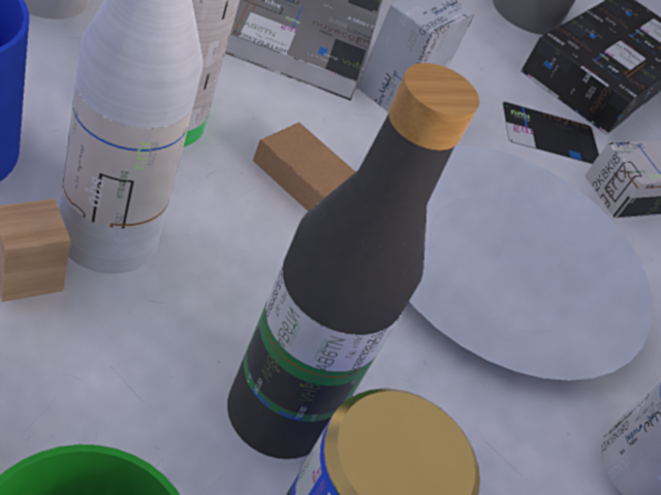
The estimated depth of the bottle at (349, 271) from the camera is 36.8 centimeters.
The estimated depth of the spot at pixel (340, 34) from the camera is 72.2 centimeters.
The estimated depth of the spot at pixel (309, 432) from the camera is 45.4 centimeters.
